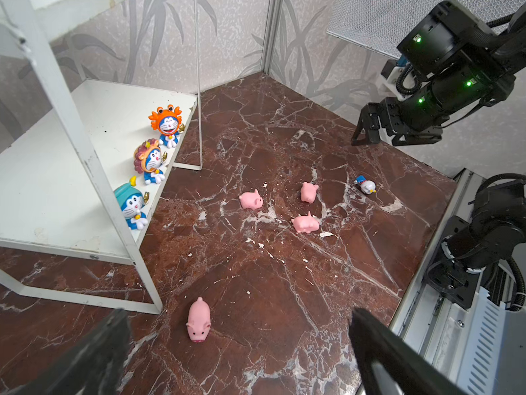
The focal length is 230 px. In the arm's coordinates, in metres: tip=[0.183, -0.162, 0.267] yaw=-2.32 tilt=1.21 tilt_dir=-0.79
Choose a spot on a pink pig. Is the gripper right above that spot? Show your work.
Pink pig: pixel (199, 319)
Going straight down, the gripper lands at: (218, 384)
Error right in the image ~ -0.030 m
Error up in the image ~ 0.063 m
Image right, in the arm's axes = (cos(yaw), sin(yaw)) = (cos(-2.32), sin(-2.32)) = (-0.681, -0.732)
Image up, in the arm's axes = (-sin(yaw), cos(yaw)) = (0.732, -0.681)
Move = error right * image right + error up * image up = -0.030 * (-0.681, -0.732) + 0.063 * (0.732, -0.681) = (0.067, -0.021) m
Goal = tip + move = (0.183, -0.162) + (0.067, -0.021) = (0.250, -0.183) m
Length of the move = sqrt(0.067**2 + (-0.021)**2) = 0.070 m
Lined up (within 0.02 m)? 0.070 >= 0.02, so no
